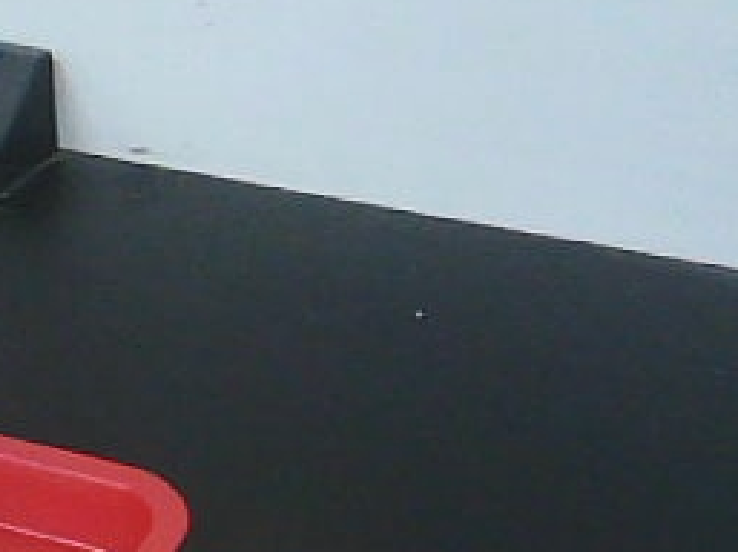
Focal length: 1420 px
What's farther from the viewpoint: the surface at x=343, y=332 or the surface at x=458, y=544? The surface at x=343, y=332 lies farther out.
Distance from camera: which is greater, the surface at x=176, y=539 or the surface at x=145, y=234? The surface at x=145, y=234 is more distant.
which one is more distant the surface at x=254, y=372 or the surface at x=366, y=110 It's the surface at x=366, y=110.
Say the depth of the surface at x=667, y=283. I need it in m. Close to 0.844 m.
